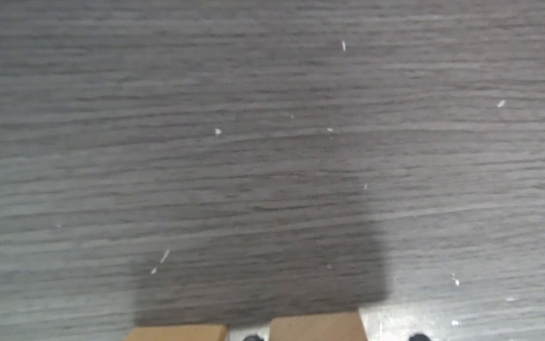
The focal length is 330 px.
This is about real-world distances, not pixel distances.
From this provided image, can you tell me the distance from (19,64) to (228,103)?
56 millimetres

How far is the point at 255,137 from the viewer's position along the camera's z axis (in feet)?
0.326

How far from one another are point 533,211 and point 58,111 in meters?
0.148

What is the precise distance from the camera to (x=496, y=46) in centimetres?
9.0

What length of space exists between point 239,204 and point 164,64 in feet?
0.141

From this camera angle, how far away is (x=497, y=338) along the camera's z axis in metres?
0.103

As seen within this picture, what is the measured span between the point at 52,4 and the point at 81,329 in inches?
3.46

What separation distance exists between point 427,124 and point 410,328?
65mm

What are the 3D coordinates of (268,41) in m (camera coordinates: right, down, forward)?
(-0.001, -0.035, 0.095)

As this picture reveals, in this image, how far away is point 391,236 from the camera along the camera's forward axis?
0.100 metres

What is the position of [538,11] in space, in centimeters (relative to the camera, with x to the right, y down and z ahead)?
(8.1, -4.6, 8.8)

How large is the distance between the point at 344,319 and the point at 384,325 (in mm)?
19

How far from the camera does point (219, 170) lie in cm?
10.1

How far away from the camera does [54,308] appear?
0.110m

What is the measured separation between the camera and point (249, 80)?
3.82 inches

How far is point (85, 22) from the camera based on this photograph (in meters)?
0.098

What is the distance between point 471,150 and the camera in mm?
95

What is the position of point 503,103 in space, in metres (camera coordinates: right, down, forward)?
(0.073, -0.020, 0.092)
